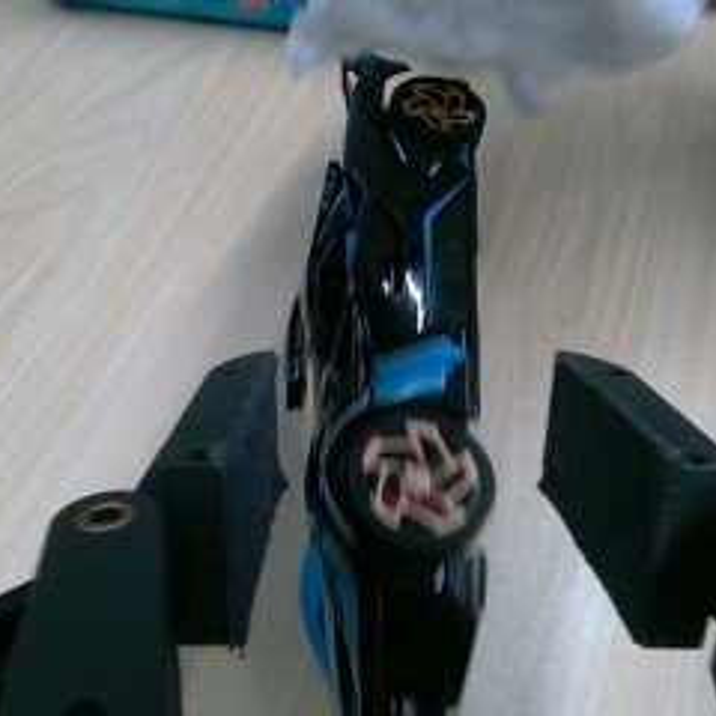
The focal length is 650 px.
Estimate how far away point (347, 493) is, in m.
0.081
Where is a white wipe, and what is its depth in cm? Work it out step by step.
Pixel: (526, 37)
Endpoints: (290, 52), (672, 52)
Span in the image = 672 - 290 = 382 px
Actual span ~ 6.8 cm
Distance from the camera = focal length * actual span / span in the image = 650 * 6.8 / 382 = 11.6 cm
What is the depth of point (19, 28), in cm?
27.0
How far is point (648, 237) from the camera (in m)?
0.213
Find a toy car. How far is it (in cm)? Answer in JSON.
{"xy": [383, 326], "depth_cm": 9.7}
